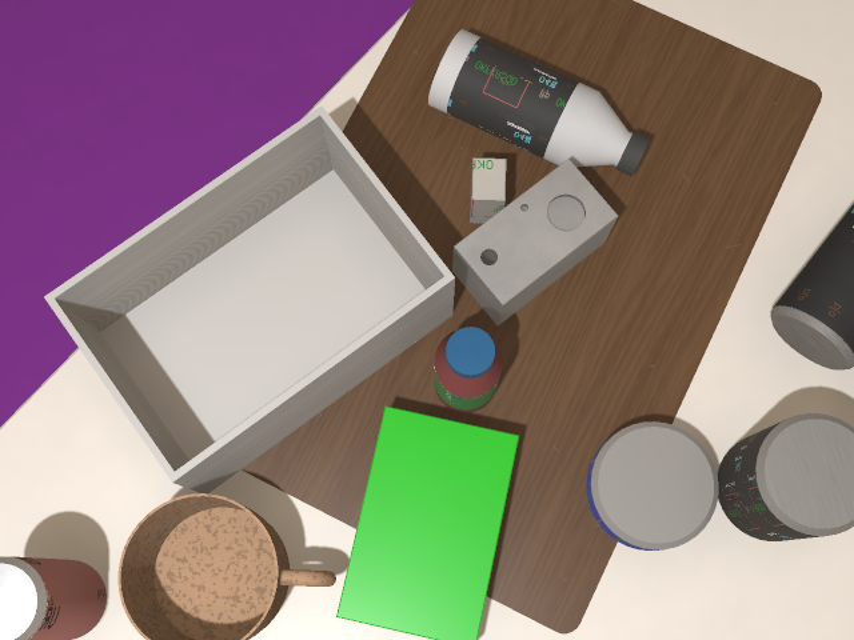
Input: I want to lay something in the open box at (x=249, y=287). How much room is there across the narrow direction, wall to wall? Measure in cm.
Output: 13.5
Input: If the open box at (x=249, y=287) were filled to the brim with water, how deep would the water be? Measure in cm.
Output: 10.3
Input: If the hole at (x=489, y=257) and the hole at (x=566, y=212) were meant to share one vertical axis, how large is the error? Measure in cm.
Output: 6.1
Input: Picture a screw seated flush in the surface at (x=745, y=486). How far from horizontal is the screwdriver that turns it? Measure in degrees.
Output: 0
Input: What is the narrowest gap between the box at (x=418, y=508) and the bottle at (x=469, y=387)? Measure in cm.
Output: 1.2
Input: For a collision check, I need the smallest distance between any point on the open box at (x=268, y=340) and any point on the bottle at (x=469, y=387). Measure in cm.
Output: 2.2
